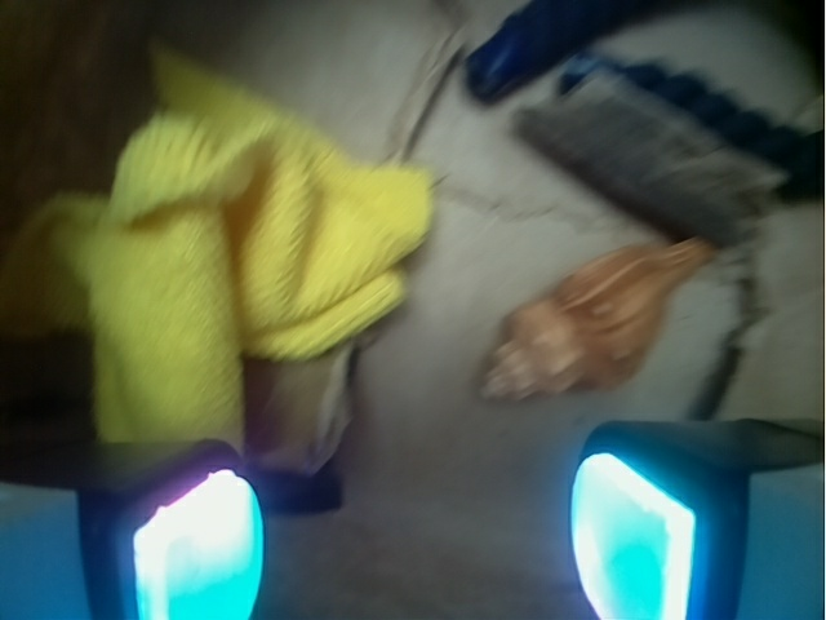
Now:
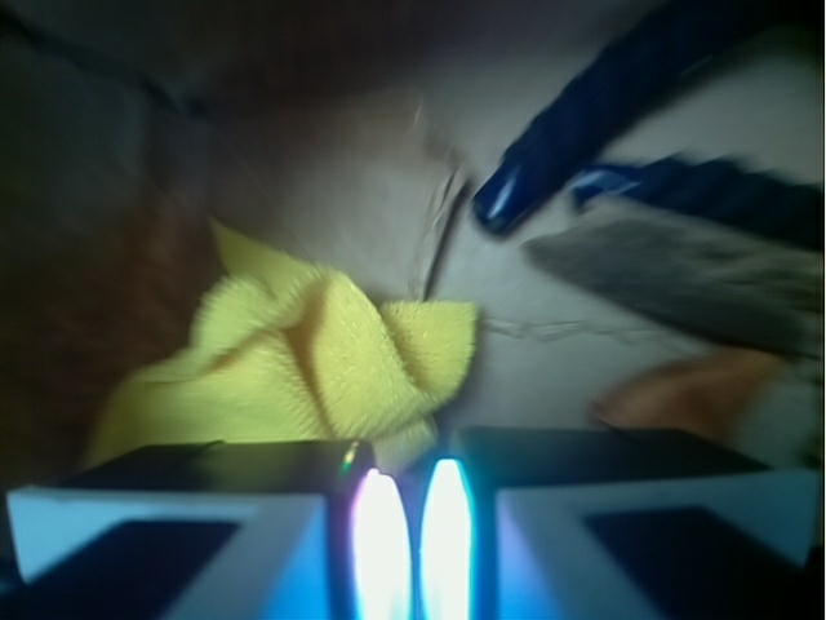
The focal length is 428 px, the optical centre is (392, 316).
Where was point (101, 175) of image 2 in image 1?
out of view
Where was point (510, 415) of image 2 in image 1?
[469, 287]
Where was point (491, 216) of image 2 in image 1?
[485, 75]
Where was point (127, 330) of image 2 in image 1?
[32, 147]
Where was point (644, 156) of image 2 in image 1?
[628, 58]
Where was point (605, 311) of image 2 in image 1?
[572, 196]
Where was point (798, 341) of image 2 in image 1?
[735, 240]
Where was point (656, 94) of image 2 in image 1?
[653, 0]
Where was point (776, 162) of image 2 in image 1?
[735, 87]
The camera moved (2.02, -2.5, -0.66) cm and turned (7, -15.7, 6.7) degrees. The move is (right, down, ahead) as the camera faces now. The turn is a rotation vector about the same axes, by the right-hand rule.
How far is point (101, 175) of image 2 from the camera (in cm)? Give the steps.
In image 1: out of view, so can't triangulate
Depth by eye ≈ 11.6 cm
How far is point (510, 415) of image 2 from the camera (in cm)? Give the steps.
In image 1: (469, 287)
Lens distortion: small
Without the rotation = (469, 287) rotated by (-7, 15.7, -6.7) degrees = (598, 322)
Disparity in y = 322 - 415 = -93 px
Pixels from centre = 322 - 316 = 6 px
Depth = (focal length · move down - pixels from centre · move ahead) / disparity = (428 · (-2.5) - 6 · (-0.66)) / (-93) = (-1070 - (-3.96)) / (-93) = -1066.04 / (-93) = 11.5 cm
